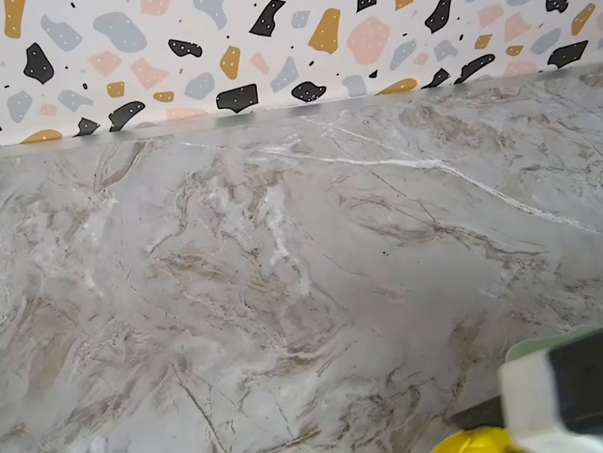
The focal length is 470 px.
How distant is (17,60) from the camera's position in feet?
1.579

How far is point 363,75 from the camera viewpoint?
70.1cm

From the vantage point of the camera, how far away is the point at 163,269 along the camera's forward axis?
0.457 metres

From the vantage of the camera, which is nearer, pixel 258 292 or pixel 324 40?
pixel 258 292

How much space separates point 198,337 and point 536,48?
2.113 feet

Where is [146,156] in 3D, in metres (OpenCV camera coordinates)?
(-0.188, -0.077, 0.548)

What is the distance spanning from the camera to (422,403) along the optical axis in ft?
1.412

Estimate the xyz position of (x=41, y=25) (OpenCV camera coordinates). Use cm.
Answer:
(-27.5, -19.8, 47.1)

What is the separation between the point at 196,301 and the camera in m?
0.443

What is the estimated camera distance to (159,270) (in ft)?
1.496

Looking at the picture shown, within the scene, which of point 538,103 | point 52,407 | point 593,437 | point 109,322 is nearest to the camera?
point 593,437

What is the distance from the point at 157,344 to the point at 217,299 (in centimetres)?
7.3

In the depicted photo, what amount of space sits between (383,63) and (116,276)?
0.459 m

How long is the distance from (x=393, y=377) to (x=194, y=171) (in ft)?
0.989

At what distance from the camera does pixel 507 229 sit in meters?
0.582

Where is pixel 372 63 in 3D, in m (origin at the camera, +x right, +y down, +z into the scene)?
(0.084, -0.198, 0.695)

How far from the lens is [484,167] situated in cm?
64.0

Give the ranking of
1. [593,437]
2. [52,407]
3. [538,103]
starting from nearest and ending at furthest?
[593,437]
[52,407]
[538,103]

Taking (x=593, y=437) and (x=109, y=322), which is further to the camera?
(x=109, y=322)

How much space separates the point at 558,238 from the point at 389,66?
0.294 m

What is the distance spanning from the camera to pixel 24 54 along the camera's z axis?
48.0 centimetres

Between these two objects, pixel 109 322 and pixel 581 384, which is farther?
pixel 109 322

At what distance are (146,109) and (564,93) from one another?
57.1 centimetres
